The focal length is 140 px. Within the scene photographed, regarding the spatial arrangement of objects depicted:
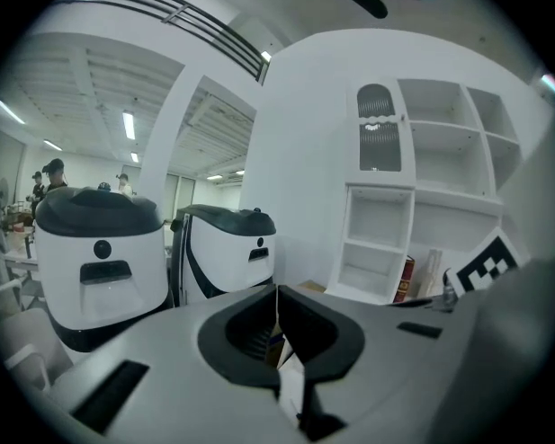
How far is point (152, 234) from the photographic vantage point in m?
0.386

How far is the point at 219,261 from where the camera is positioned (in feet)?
1.998

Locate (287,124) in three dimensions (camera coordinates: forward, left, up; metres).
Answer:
(1.173, -0.101, 0.974)

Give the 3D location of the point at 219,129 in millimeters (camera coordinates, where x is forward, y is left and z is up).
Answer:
(2380, 1229, 1938)

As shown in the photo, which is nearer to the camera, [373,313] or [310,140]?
[373,313]

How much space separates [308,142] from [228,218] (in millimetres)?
901

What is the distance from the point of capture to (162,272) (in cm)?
44.0

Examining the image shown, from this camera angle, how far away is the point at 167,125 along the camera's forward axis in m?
0.818

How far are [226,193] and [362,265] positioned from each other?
564.6 centimetres

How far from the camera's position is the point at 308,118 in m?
1.015

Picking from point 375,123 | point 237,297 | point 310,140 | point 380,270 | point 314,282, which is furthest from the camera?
point 310,140

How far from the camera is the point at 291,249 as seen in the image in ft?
3.485

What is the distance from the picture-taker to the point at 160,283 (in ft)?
1.370

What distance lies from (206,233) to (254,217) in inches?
10.12

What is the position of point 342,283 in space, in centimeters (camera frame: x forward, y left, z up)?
(65.9, -34.7, -33.3)

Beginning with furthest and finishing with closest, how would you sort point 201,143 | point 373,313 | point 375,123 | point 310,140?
point 201,143, point 310,140, point 375,123, point 373,313

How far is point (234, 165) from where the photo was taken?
13.457ft

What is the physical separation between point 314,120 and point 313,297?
1.318 metres

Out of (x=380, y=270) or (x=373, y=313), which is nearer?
(x=373, y=313)

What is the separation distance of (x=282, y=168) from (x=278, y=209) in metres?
0.382

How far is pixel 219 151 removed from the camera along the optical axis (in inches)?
134.42

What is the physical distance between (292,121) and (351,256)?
1279 mm

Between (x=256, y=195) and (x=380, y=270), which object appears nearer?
(x=380, y=270)
